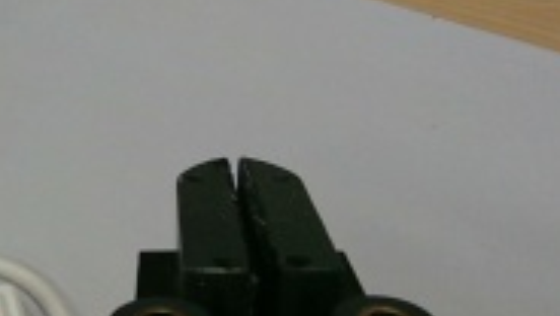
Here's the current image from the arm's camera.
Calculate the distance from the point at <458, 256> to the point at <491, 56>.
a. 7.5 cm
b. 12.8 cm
b.
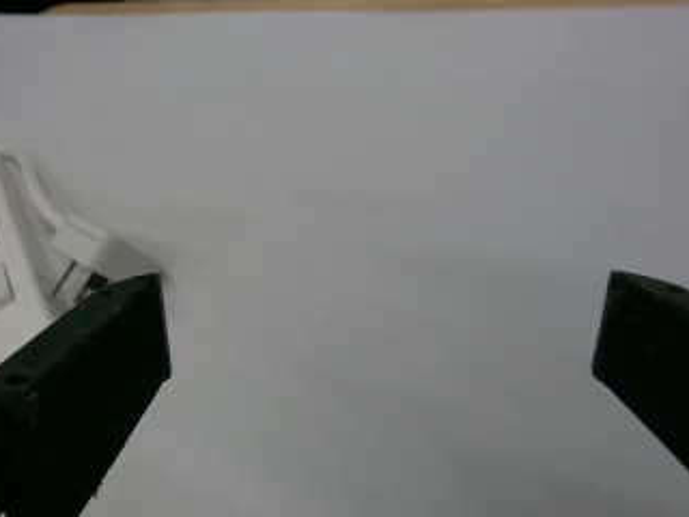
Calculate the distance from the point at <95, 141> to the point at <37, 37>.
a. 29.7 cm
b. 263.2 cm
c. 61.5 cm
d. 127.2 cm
a.
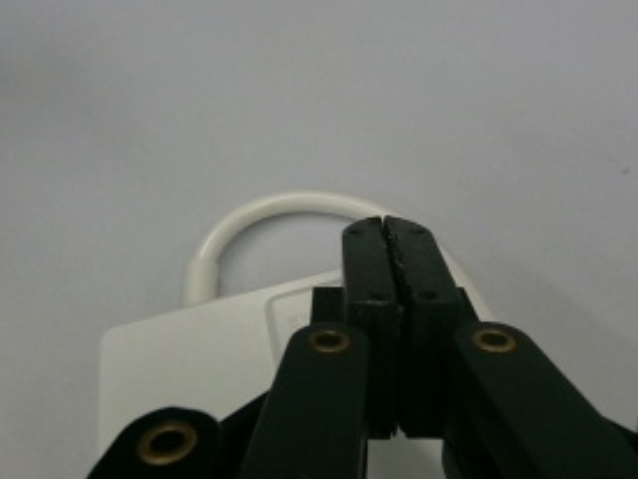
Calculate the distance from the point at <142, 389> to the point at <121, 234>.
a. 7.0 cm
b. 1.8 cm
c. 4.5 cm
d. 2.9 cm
a.
